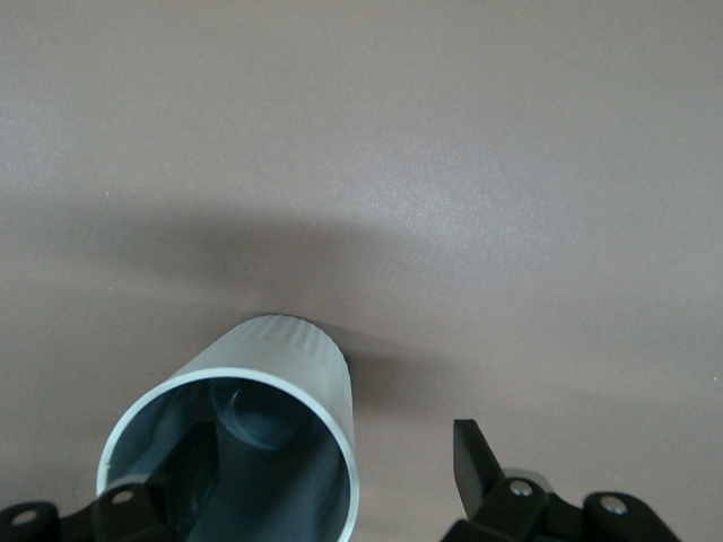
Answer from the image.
Q: Camera distance of the cup at <271, 407>?
A: about 23 centimeters
Q: Tell me the distance from the viewpoint to the spot at <420, 174>.
A: about 22 centimeters
Q: What's the 3D distance the spot at <318, 84> to the cup at <271, 407>?
A: about 17 centimeters
